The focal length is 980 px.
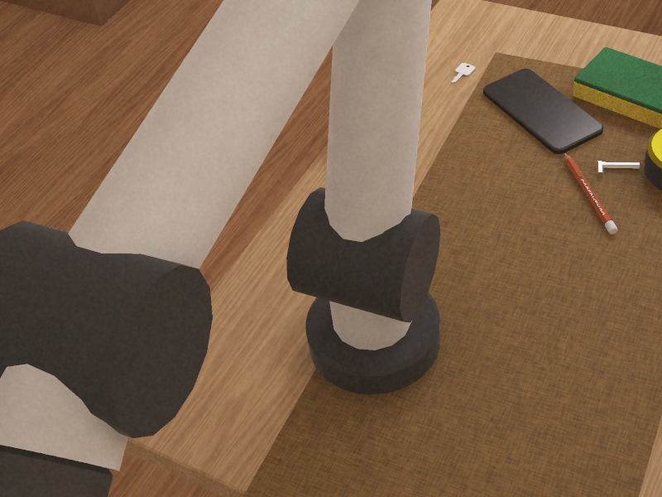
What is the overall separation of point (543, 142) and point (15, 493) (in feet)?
2.46

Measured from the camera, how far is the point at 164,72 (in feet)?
8.74

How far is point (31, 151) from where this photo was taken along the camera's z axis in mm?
2486

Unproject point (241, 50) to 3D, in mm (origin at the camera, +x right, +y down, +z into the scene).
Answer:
(-51, -112, 556)

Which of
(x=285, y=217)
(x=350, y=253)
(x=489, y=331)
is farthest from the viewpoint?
(x=285, y=217)

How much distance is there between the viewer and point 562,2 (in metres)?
2.70

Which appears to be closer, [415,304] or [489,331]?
[415,304]

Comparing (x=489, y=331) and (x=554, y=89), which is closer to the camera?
(x=489, y=331)

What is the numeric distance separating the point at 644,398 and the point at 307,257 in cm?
31.6

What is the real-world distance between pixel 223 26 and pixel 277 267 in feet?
1.47

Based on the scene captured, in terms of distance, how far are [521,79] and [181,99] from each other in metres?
0.68

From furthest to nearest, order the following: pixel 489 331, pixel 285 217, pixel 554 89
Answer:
pixel 554 89 → pixel 285 217 → pixel 489 331

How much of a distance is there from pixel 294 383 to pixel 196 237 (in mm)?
382

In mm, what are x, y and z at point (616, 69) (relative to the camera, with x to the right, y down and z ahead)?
(323, -203, 1107)

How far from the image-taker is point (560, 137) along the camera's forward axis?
1.06 metres

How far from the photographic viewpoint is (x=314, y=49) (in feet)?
1.92

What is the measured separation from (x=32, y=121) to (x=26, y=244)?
218.5 cm

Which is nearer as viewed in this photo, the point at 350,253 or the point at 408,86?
the point at 408,86

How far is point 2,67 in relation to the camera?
9.056 ft

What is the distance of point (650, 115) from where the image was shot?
106.5 cm

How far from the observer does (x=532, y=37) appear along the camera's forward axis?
1210 millimetres

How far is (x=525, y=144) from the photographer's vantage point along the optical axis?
1.08 m

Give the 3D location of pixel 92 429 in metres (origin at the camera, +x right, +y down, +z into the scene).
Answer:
(-0.118, 0.090, 0.484)
